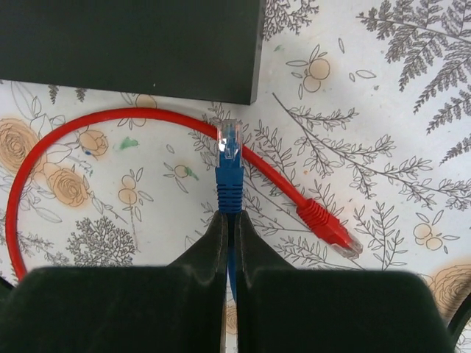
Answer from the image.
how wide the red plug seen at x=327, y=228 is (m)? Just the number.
0.014
